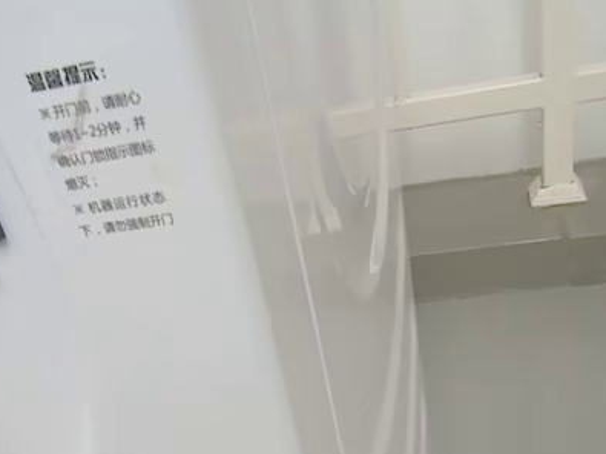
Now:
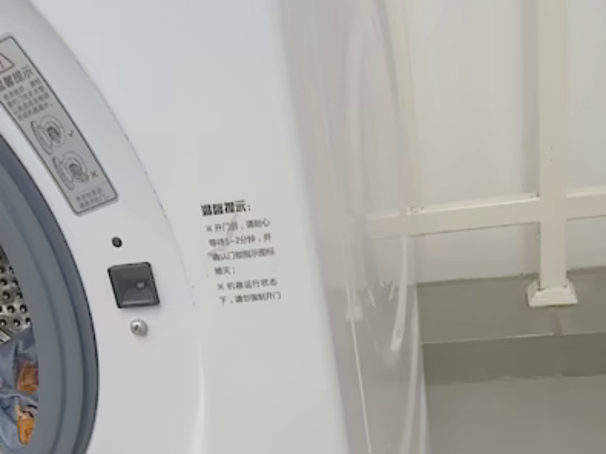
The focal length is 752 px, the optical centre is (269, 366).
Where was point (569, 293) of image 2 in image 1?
[577, 190]
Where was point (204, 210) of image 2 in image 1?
[33, 83]
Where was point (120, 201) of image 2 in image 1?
out of view
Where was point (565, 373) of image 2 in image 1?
[571, 282]
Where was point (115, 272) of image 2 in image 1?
out of view
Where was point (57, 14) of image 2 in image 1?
out of view
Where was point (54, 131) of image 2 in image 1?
out of view
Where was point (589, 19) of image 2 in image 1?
out of view
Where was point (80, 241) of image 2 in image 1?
out of view
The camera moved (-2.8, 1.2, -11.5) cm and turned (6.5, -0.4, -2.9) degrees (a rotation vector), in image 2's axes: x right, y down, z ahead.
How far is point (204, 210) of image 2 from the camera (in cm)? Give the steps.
Same point in image 1: (33, 83)
Lens distortion: small
Without the rotation = (33, 83) rotated by (-6.5, 0.4, 2.9) degrees = (59, 166)
Parallax in x = 59 − 204 = -145 px
Pixels from centre = 59 − 269 = -210 px
Depth = (focal length × move right − pixels from centre × move ahead) ÷ parallax = (752 × (-2.8) − (-210) × (-11.5)) ÷ (-145) = (-2105.6 − 2415) ÷ (-145) = -4520.6 ÷ (-145) = 31.2 cm
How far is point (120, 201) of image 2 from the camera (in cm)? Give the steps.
Same point in image 1: out of view, so can't triangulate
Depth by eye ≈ 33.8 cm
